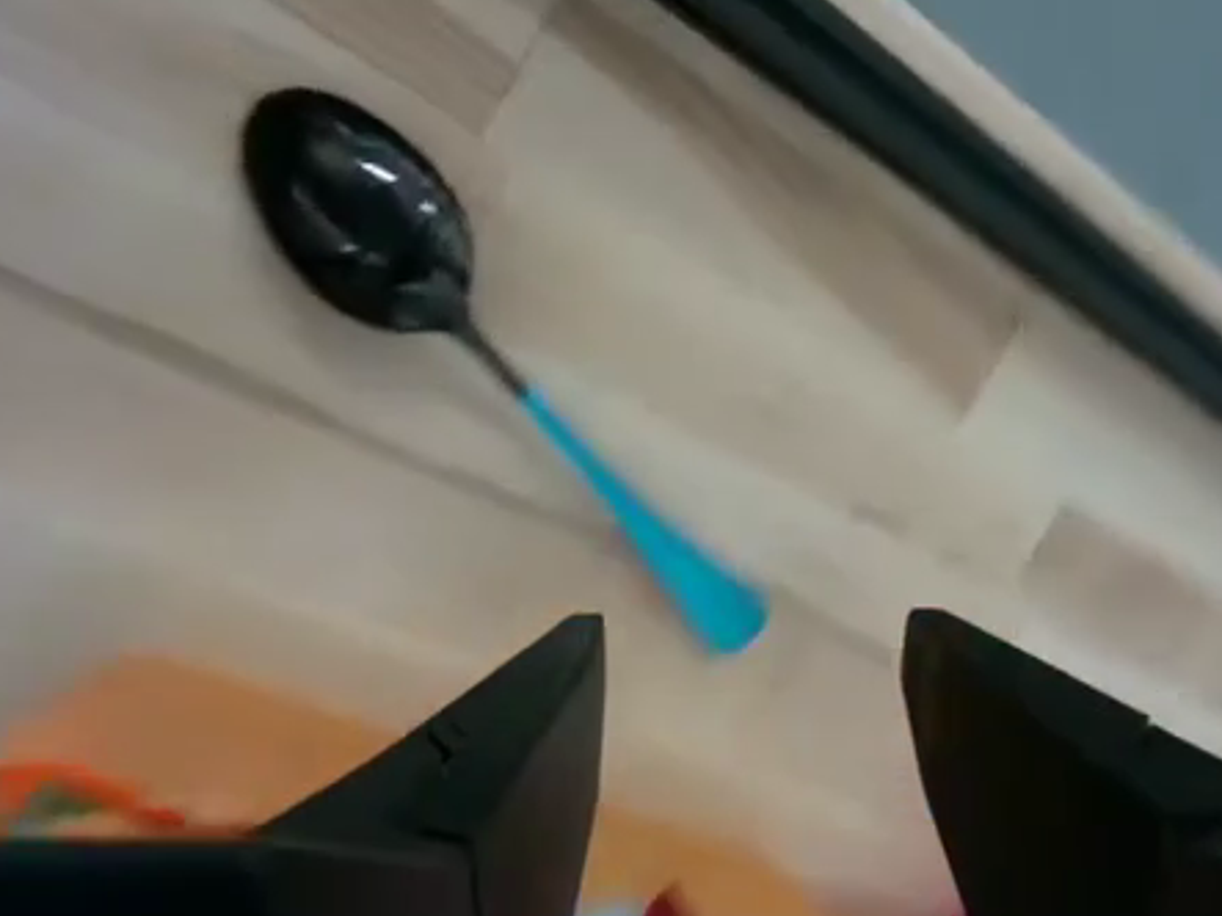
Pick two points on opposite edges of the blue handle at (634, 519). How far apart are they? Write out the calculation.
True size ≈ 10.1 cm
Edges: (530, 415), (752, 638)
Size in pixels = sqrt((752 - 530)^2 + (638 - 415)^2) = 315 px
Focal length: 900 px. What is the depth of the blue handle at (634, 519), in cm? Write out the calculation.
Distance = focal length * true size / size in pixels = 900 * 10.1 / 315 = 28.9 cm
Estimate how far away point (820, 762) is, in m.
0.314
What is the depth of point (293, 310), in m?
0.231
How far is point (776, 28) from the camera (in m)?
0.236
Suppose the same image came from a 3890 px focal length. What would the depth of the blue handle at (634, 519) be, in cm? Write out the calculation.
Distance = focal length * true size / size in pixels = 3890 * 10.1 / 315 = 124.7 cm
